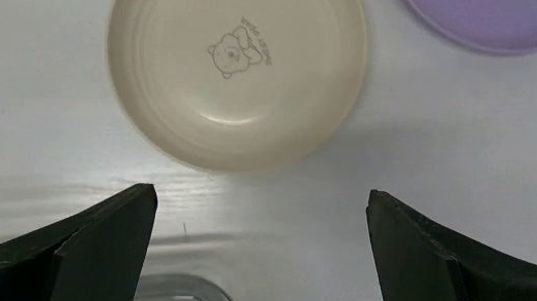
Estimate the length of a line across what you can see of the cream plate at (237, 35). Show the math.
True size ~ 20.1 cm
Edge pixels: (108, 44), (365, 44)
Size in pixels = 365 - 108 = 257 px
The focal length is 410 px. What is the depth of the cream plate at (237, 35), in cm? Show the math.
Distance = focal length * true size / size in pixels = 410 * 20.1 / 257 = 32.1 cm
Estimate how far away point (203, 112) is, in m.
0.329
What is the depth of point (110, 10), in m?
0.308
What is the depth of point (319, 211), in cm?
33.2
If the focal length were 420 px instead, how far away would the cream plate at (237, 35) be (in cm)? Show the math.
Distance = focal length * true size / size in pixels = 420 * 20.1 / 257 = 32.8 cm
